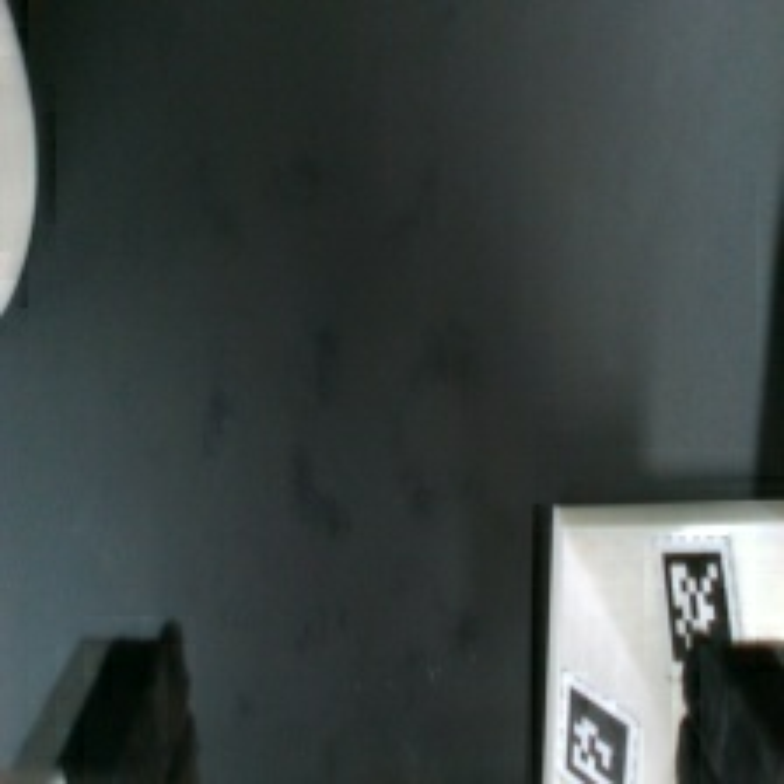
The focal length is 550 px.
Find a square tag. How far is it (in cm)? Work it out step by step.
Position in the image: (596, 740)
Endpoints: (562, 727), (639, 731)
Apparent size = sqrt((639 - 562)^2 + (731 - 727)^2) = 77 px
Physical size ≈ 2.6 cm
Distance = focal length * physical size / apparent size = 550 * 2.6 / 77 = 18.6 cm
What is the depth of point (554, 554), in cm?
19.2
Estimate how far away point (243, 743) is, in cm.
20.9
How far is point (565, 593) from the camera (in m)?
0.189
